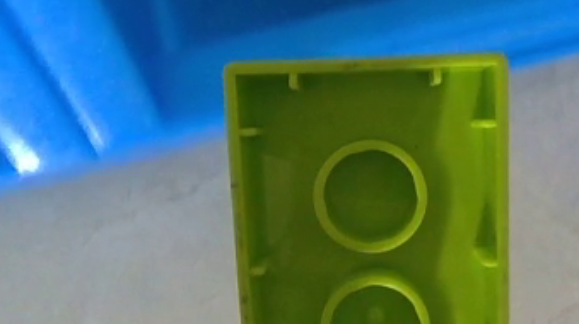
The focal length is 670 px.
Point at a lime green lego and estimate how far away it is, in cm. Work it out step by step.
Position in the image: (371, 169)
Opposite edges: (244, 322), (507, 313)
Apparent span = sqrt((507 - 244)**2 + (322 - 313)**2) = 263 px
Actual span ~ 3.3 cm
Depth = focal length * actual span / apparent span = 670 * 3.3 / 263 = 8.4 cm
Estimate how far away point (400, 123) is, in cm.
8.6
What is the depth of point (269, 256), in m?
0.09
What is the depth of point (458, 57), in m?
0.08
